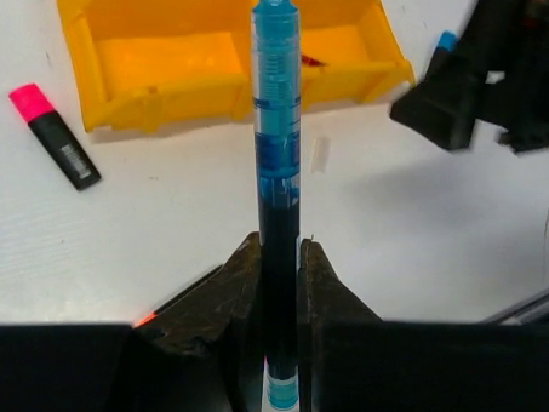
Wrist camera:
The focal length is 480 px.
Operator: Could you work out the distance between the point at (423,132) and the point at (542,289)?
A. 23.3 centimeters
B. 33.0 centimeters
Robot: B
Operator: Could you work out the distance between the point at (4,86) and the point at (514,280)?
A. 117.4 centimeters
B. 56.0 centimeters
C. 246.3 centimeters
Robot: B
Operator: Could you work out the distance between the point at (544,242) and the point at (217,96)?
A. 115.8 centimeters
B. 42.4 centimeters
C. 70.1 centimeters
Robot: B
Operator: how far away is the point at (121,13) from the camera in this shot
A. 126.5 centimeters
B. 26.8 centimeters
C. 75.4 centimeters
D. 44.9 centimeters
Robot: D
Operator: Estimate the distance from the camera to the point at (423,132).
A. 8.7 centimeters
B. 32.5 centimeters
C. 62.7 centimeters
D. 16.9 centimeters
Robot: B
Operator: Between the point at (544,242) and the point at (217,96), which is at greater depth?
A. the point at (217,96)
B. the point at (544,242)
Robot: B
